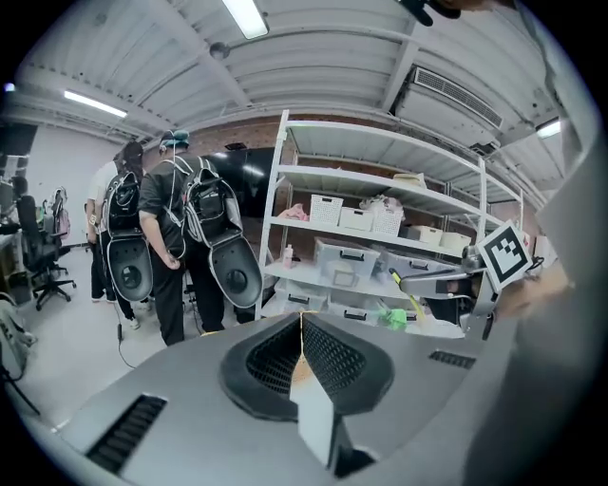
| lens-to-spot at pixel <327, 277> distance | 40.9 in. |
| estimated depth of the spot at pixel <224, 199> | 32.4 in. |
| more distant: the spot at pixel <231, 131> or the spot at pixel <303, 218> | The spot at pixel <231, 131>. |
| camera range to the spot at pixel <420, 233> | 41.5 in. |
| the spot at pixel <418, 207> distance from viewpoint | 53.8 in. |
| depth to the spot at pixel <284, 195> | 68.2 in. |
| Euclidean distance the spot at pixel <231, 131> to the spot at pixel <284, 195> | 57.7 in. |
